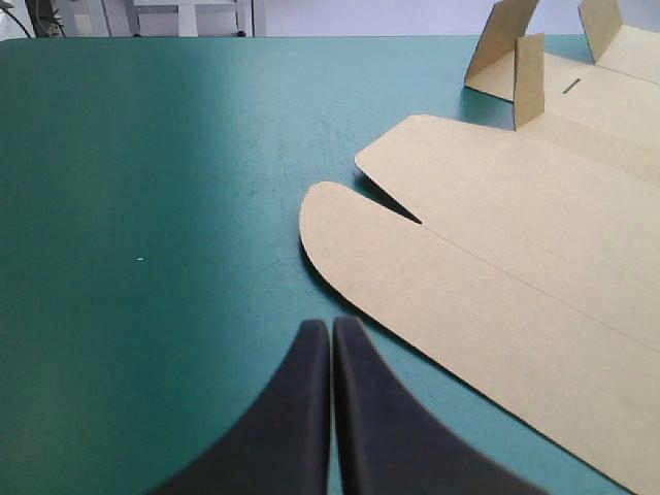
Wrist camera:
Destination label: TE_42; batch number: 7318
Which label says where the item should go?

The destination label is TE_42.

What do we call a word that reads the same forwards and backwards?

A word that reads the same in both directions is called a palindrome.

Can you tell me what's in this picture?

A flat piece of tan cardboard with cut edges and upright flaps lies on a dark green surface, with two dark gripper fingers pointing in from the bottom.

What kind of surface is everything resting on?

A smooth, dark green tabletop

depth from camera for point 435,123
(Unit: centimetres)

56.1

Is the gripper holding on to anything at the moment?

No, nothing

